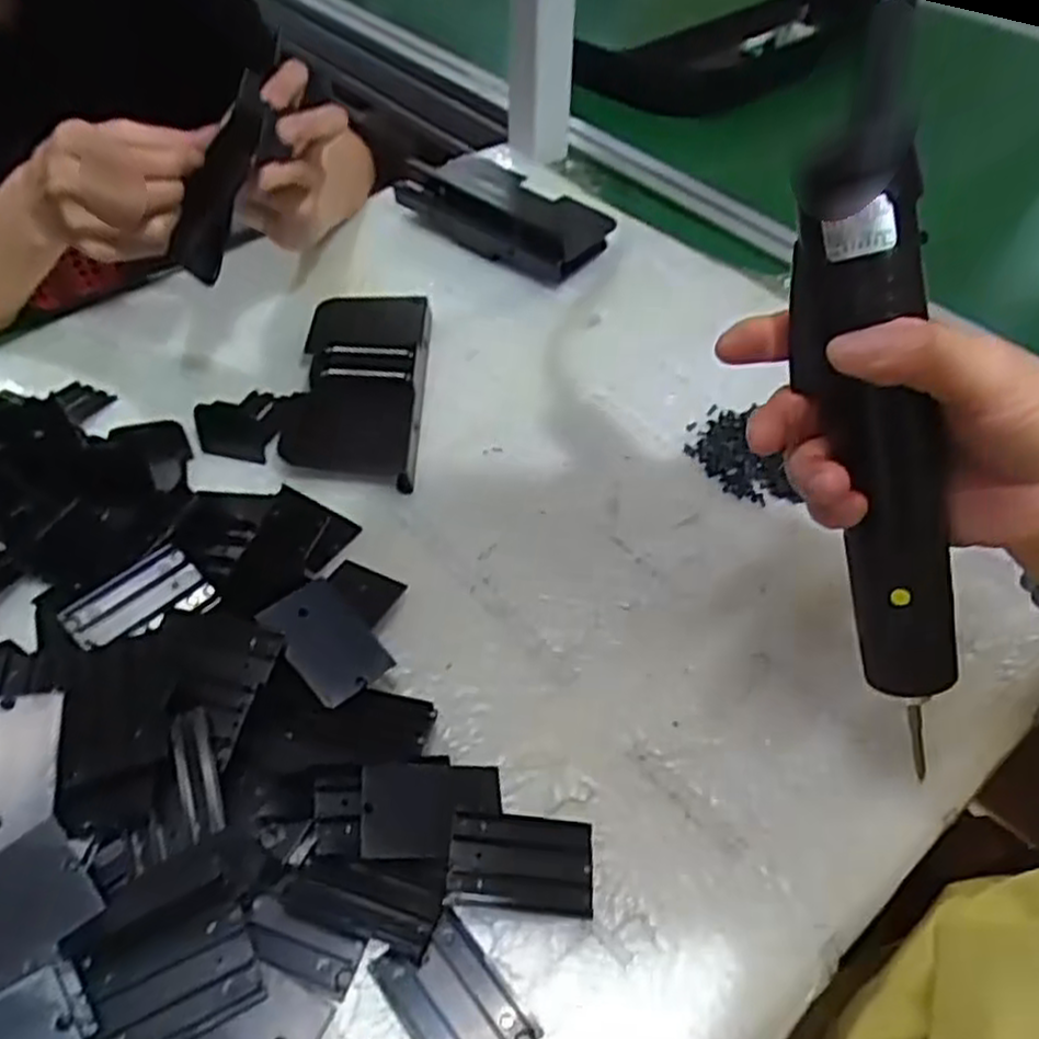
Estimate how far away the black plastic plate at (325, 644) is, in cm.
36.3
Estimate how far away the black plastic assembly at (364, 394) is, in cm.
49.7
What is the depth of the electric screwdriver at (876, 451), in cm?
29.9
